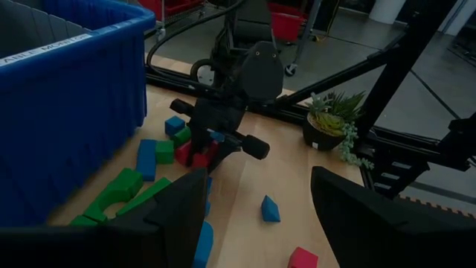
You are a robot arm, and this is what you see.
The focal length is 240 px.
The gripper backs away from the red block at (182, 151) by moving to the right.
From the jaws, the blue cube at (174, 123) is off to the left as seen in the photo.
